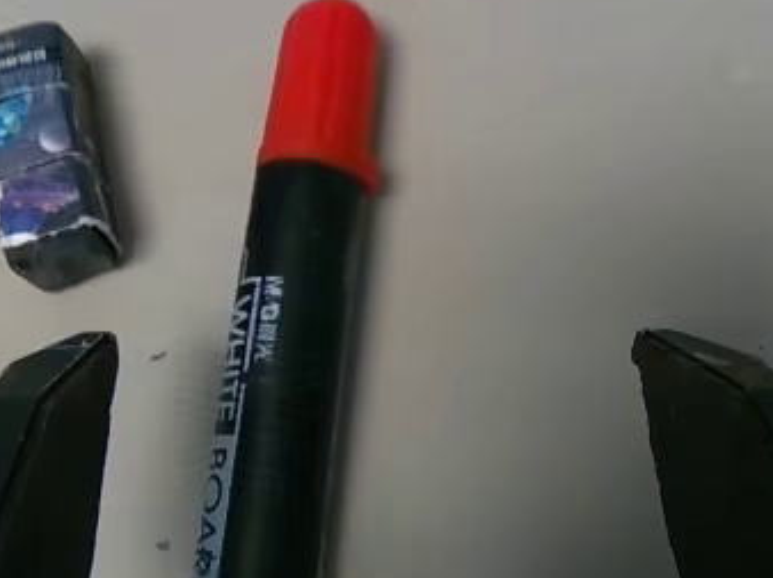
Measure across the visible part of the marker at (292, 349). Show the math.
Real size ≈ 1.9 cm
Edges: (230, 340), (352, 359)
Size in the image = √((352 − 230)² + (359 − 340)²) = 123 px
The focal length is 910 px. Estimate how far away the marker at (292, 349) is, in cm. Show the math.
Depth = focal length × real size / size in the image = 910 × 1.9 / 123 = 14.1 cm
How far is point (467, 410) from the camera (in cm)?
13.8
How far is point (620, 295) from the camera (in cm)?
14.0
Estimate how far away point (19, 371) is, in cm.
10.7
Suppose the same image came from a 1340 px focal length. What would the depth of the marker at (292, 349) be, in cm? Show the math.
Depth = focal length × real size / size in the image = 1340 × 1.9 / 123 = 20.7 cm
